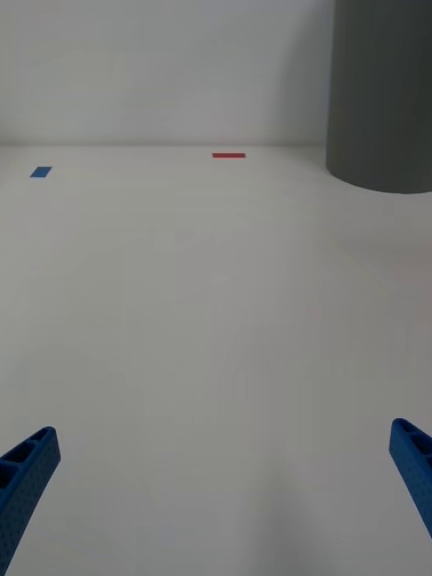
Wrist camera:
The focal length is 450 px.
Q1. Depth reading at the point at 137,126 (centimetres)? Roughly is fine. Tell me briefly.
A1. The point at 137,126 lies at roughly 64cm from the camera.

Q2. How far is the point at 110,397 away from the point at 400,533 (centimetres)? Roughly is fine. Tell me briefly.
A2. The distance separating the point at 110,397 and the point at 400,533 is roughly 17cm.

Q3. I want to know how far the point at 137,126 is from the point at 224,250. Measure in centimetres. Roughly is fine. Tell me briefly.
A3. As the crow flies, the point at 137,126 to the point at 224,250 is 32cm.

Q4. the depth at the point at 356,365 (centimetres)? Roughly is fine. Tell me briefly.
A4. The distance from the camera to the point at 356,365 is 29cm.

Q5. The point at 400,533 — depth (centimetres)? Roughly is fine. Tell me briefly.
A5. The camera is separated from the point at 400,533 by 20cm.

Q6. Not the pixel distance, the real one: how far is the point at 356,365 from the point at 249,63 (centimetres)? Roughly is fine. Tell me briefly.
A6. From the point at 356,365 to the point at 249,63 it is 47cm.

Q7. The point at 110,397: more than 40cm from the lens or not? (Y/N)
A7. N

